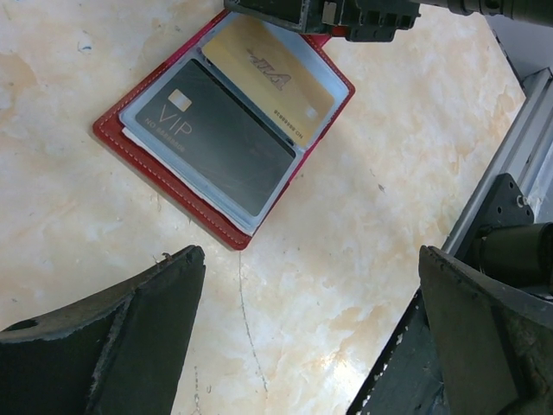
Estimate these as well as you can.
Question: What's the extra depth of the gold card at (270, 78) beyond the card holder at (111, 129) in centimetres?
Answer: 4.4 cm

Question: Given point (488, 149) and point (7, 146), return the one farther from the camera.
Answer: point (488, 149)

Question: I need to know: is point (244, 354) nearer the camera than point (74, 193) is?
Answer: no

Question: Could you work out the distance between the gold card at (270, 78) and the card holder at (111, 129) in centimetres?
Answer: 10.2 cm

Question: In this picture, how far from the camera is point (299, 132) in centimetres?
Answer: 25.0 cm

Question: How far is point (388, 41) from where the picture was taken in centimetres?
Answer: 20.6 cm

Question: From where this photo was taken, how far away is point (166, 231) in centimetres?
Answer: 21.1 cm

